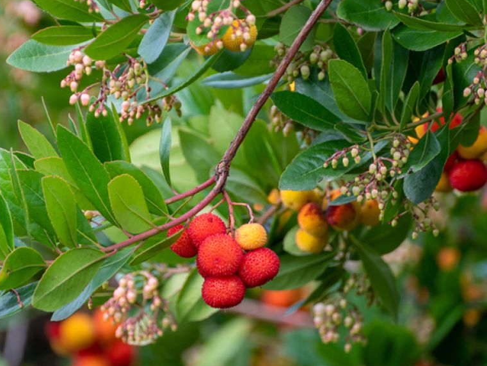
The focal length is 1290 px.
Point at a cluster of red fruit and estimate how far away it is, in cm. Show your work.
Position in the image: (226, 258)
Opposite edges: (174, 227), (265, 282)
Apparent span = √((265 - 174)² + (282 - 227)²) = 106 px
Physical span ≈ 5.0 cm
Depth = focal length × physical span / apparent span = 1290 × 5.0 / 106 = 60.8 cm
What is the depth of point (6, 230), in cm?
62.4
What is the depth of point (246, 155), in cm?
74.5
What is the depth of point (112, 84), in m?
0.648
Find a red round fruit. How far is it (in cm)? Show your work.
Position in the image: (219, 256)
Opposite edges: (198, 268), (239, 244)
Apparent span = √((239 - 198)² + (268 - 244)²) = 48 px
Physical span ≈ 2.2 cm
Depth = focal length × physical span / apparent span = 1290 × 2.2 / 48 = 59.1 cm
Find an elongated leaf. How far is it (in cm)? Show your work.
Position in the image: (85, 170)
Opposite edges: (59, 125), (114, 221)
Apparent span = √((114 - 59)² + (221 - 125)²) = 111 px
Physical span ≈ 5.3 cm
Depth = focal length × physical span / apparent span = 1290 × 5.3 / 111 = 61.6 cm
